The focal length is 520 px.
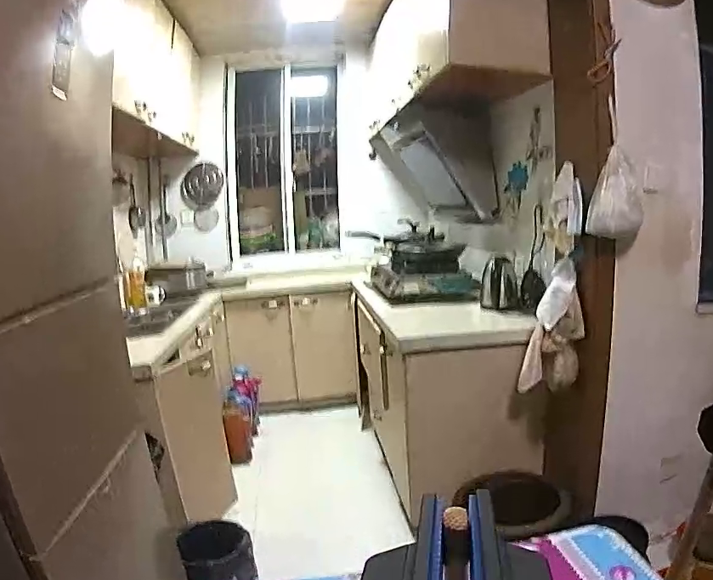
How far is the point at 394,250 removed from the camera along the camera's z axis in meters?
2.336

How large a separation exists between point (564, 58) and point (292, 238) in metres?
2.392

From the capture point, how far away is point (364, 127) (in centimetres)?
340.1

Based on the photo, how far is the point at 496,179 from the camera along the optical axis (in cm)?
218.6

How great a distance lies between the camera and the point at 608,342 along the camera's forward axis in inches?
54.86

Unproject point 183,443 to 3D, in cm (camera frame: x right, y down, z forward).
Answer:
(-61.7, 50.7, 170.7)

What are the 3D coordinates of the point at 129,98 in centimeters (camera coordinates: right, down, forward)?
(-89.3, -75.4, 179.9)

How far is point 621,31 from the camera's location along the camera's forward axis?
1.269 meters

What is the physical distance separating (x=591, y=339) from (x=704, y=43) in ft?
3.760

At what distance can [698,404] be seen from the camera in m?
1.496

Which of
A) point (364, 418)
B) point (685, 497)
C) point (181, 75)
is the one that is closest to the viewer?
point (685, 497)

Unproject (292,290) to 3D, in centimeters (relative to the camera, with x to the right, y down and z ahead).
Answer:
(-37.1, -0.2, 303.5)

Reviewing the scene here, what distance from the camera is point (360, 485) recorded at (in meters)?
2.237

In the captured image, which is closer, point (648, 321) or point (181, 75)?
point (648, 321)

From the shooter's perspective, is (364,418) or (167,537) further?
(364,418)

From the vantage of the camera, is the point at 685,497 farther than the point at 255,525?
No

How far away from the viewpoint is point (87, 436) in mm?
887

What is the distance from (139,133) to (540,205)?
5.895ft

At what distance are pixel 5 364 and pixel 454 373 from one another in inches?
52.15

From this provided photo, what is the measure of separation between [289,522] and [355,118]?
8.392ft

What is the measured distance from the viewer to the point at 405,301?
2205 millimetres

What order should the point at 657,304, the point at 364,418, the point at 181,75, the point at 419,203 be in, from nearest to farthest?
the point at 657,304 < the point at 181,75 < the point at 364,418 < the point at 419,203

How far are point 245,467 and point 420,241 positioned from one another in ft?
4.535
